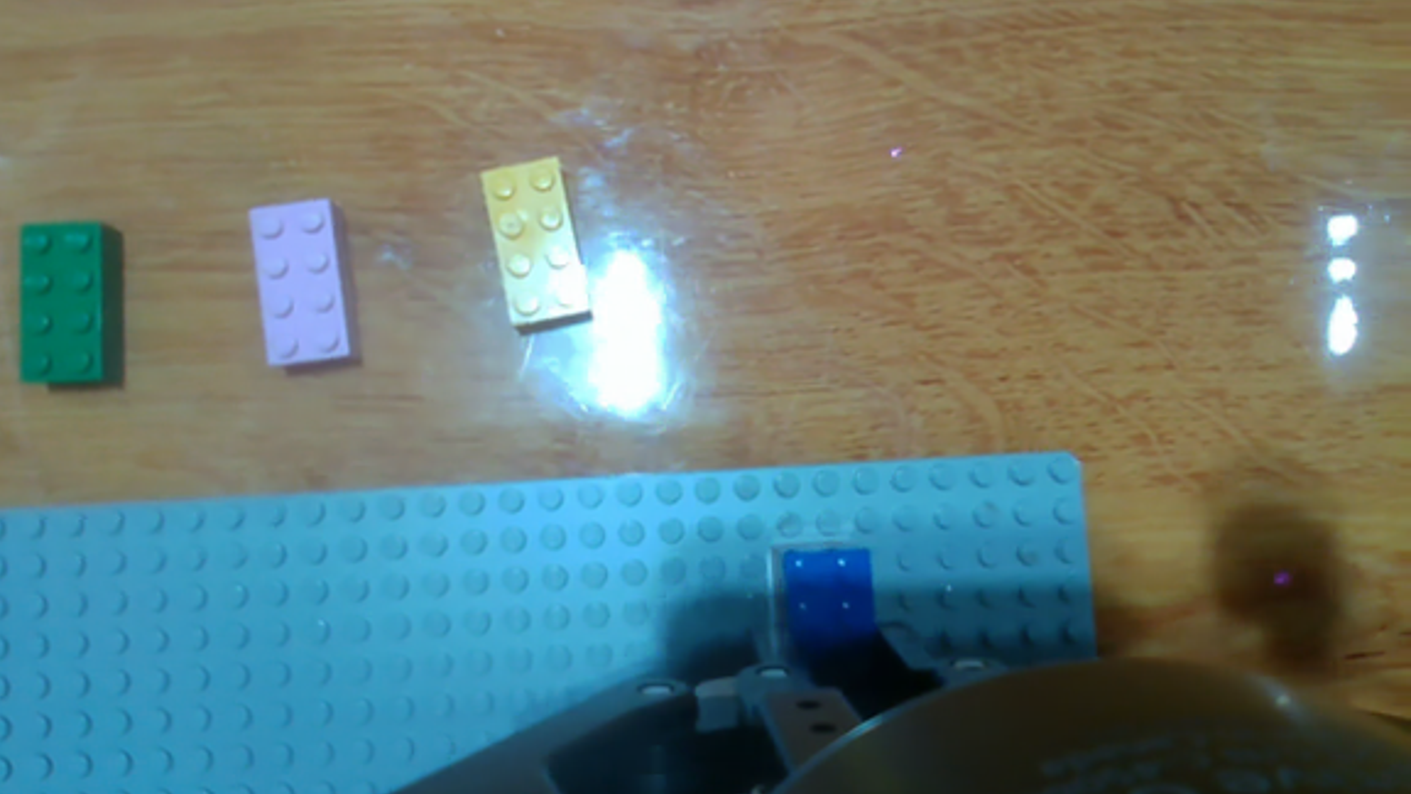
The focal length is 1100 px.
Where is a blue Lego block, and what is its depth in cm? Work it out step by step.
Pixel: (831, 616)
Opposite edges: (785, 604), (873, 598)
Apparent span = √((873 - 785)² + (604 - 598)²) = 88 px
Real span ≈ 1.5 cm
Distance from the camera = focal length × real span / apparent span = 1100 × 1.5 / 88 = 18.8 cm
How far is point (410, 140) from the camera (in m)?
0.23
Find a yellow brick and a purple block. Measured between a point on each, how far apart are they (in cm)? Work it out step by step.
Yellow brick: at (525, 194), depth ≈ 22.4 cm
Purple block: at (297, 241), depth ≈ 22.2 cm
Offset in the image plane ≈ 4.6 cm
Depth offset = 22.4 - 22.2 = 0.2 cm
Straight-line distance = √(offset in the image plane² + depth offset²) = √(4.6² + 0.2²) = 4.6 cm
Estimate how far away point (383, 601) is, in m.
0.22
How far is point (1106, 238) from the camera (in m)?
0.23
